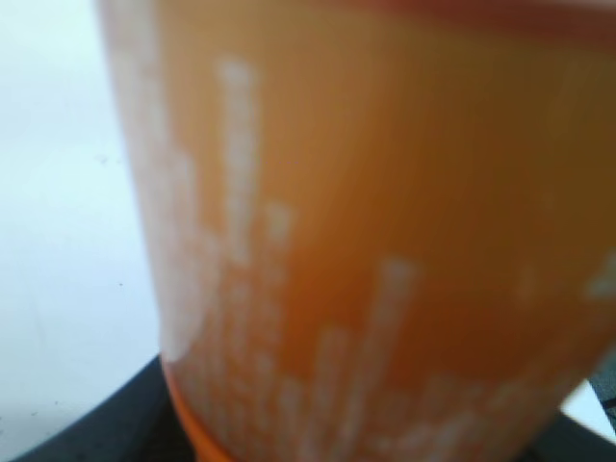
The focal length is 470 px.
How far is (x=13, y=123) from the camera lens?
23.2 cm

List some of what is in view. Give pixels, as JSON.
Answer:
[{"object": "blurred orange bottle wall", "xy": [385, 240]}]

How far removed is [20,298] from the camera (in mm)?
176

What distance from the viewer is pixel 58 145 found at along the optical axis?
230 mm

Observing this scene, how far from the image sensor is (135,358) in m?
0.17

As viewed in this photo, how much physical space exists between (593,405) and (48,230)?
0.749ft

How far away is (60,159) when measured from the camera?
0.23 meters

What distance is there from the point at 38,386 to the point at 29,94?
0.16 metres

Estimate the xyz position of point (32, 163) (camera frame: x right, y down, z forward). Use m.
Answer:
(-0.128, -0.025, 0.219)

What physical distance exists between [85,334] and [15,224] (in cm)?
6.0

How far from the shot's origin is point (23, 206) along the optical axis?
203 millimetres

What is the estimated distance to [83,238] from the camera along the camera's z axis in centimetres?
20.0

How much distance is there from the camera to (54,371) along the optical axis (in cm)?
16.2

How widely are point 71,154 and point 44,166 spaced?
0.01 m

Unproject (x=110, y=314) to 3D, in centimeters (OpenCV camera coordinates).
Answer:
(-7.6, 3.7, 18.1)
